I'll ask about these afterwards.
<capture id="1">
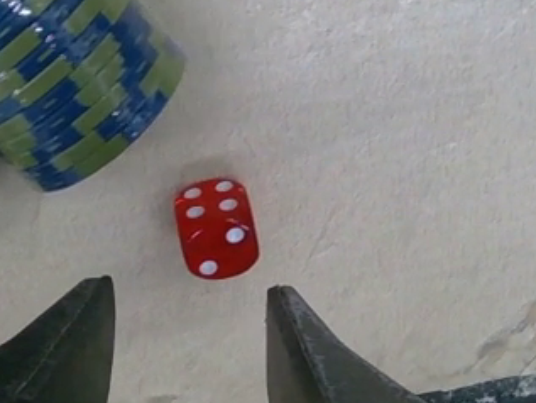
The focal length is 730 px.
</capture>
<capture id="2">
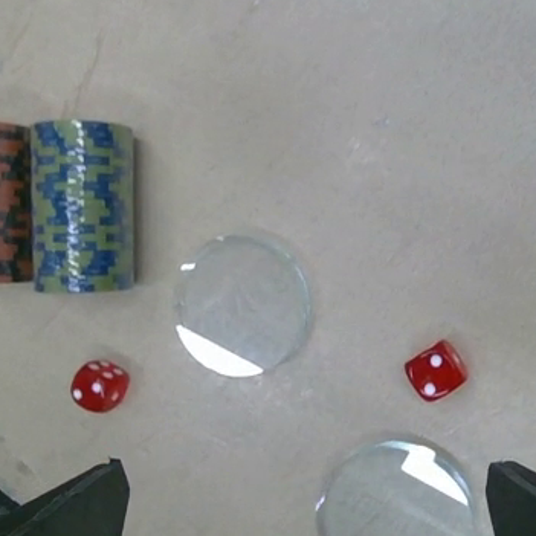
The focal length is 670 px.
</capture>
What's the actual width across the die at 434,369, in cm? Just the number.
2.0
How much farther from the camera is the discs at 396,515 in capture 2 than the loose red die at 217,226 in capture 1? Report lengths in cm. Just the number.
10.0
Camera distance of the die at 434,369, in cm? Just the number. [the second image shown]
23.8
